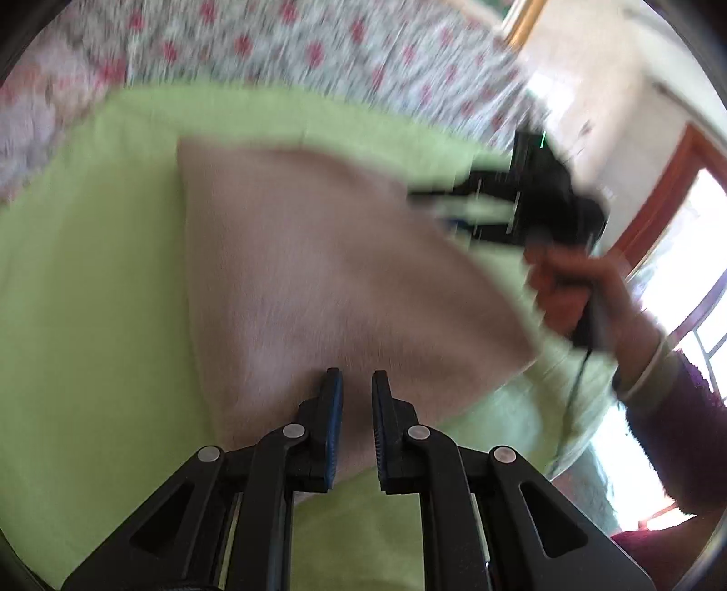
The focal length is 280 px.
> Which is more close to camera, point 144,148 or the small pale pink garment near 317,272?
The small pale pink garment near 317,272 is in front.
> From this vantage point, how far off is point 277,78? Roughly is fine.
Close to 402 mm.
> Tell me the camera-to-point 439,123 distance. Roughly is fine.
It's about 584 mm away.
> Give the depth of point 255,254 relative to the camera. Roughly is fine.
I'd say 138 mm.
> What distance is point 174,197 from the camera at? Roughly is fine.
203 mm.
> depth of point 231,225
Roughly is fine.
145 mm.
